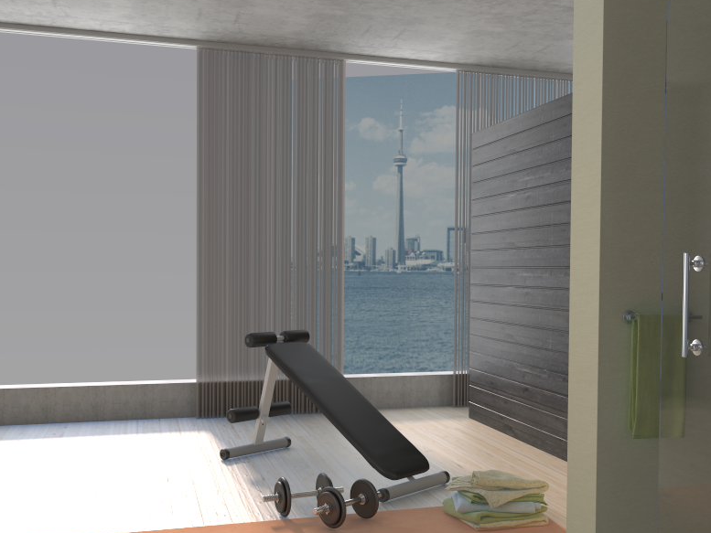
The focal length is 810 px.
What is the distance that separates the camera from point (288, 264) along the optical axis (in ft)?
20.3

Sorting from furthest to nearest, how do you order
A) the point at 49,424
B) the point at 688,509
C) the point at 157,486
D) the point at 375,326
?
the point at 375,326 → the point at 49,424 → the point at 157,486 → the point at 688,509

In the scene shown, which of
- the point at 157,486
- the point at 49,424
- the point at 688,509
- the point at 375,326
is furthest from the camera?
the point at 375,326

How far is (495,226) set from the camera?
5.65m

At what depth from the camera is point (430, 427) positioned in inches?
224

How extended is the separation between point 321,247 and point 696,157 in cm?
420

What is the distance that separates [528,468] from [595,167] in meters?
2.27

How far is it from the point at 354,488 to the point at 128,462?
1678 mm

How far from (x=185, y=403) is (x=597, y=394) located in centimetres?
398

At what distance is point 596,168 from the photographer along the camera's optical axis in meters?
2.77

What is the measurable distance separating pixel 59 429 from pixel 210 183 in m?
2.02

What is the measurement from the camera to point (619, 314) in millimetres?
2759

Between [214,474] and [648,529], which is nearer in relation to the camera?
[648,529]

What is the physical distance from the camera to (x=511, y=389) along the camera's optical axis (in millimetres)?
5377

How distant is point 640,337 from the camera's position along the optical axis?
107 inches

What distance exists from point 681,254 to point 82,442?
4.07m

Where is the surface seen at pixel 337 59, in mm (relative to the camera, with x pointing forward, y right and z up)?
(6317, -138, 1590)

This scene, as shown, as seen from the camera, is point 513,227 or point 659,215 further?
point 513,227

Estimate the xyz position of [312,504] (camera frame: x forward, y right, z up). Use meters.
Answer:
(3.81, -0.20, -1.12)

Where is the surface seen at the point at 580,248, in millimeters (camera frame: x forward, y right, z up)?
(2862, 802, 65)

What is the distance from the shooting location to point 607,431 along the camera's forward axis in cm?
275

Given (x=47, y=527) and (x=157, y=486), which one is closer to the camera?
(x=47, y=527)

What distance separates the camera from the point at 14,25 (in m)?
5.68
